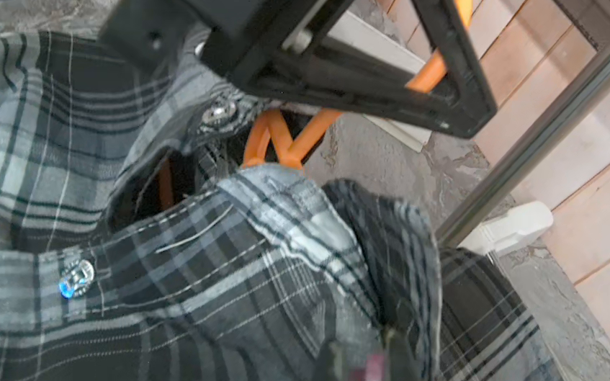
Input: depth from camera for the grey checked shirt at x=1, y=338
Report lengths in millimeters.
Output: 186 millimeters
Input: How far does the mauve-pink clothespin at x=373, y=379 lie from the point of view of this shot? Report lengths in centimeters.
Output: 8.6 centimeters
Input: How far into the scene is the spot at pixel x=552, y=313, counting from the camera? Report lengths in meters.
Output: 0.539 meters
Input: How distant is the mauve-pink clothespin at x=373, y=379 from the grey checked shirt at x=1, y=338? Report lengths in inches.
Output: 5.9 inches
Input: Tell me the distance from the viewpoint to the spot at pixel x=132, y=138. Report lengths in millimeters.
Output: 244 millimeters
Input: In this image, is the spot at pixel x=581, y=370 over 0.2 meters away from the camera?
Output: yep
